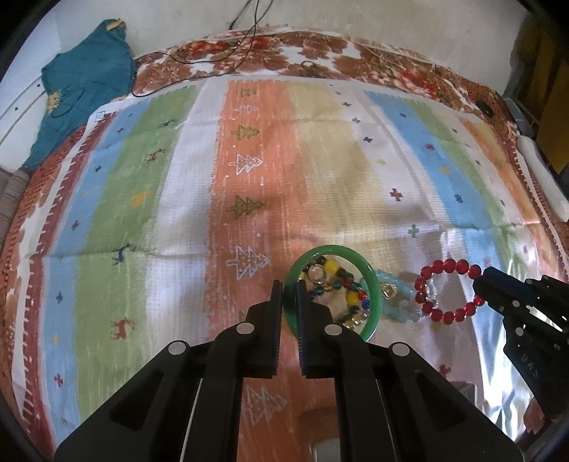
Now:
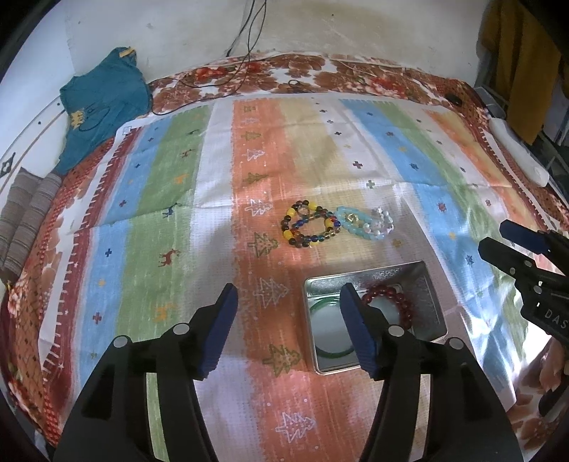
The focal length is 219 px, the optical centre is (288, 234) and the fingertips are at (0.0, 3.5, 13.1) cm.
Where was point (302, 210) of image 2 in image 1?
[314, 274]
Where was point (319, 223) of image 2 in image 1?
[339, 297]
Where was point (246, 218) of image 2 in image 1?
[227, 280]
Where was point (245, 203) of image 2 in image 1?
[227, 252]
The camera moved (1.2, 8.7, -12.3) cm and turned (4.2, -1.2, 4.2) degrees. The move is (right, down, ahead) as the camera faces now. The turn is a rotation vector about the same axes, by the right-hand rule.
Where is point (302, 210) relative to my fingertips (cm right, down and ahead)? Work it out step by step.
Match in image 1: (314, 274)
Lens distortion: small
Corrected for the turn = (314, 274) rotated by (-4.2, 1.2, -4.2) degrees = (323, 289)
Parallax in y = 289 - 210 = 79 px
Pixels from centre = 289 - 234 = 55 px
Depth = (focal length · move down - pixels from centre · move ahead) / parallax = (219 · 8.7 - 55 · (-12.3)) / 79 = (1905.3 - (-676.5)) / 79 = 2581.8 / 79 = 32.7 cm
Right of the camera = (x - centre x) · depth / focal length = (302 - 288) · 32.7 / 219 = 2.1 cm
Down from the camera = (y - centre y) · depth / focal length = (210 - 234) · 32.7 / 219 = -3.6 cm
From the fingertips = (right, down, depth) - fingertips = (2.1, -3.6, 32.7) - (0.0, 3.5, 13.1) = (2.1, -7.1, 19.6) cm
Between the fingers? no
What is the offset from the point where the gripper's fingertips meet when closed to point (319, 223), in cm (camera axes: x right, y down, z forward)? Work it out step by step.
Match in image 1: (339, 297)
Lens distortion: small
Corrected for the turn = (339, 297) rotated by (-4.2, 1.2, -4.2) degrees = (350, 311)
Parallax in y = 311 - 223 = 88 px
Pixels from centre = 311 - 234 = 77 px
Depth = (focal length · move down - pixels from centre · move ahead) / parallax = (219 · 8.7 - 77 · (-12.3)) / 88 = (1905.3 - (-947.1)) / 88 = 2852.4 / 88 = 32.4 cm
Right of the camera = (x - centre x) · depth / focal length = (319 - 288) · 32.4 / 219 = 4.6 cm
Down from the camera = (y - centre y) · depth / focal length = (223 - 234) · 32.4 / 219 = -1.6 cm
From the fingertips = (right, down, depth) - fingertips = (4.6, -1.6, 32.4) - (0.0, 3.5, 13.1) = (4.6, -5.1, 19.3) cm
Between the fingers? no
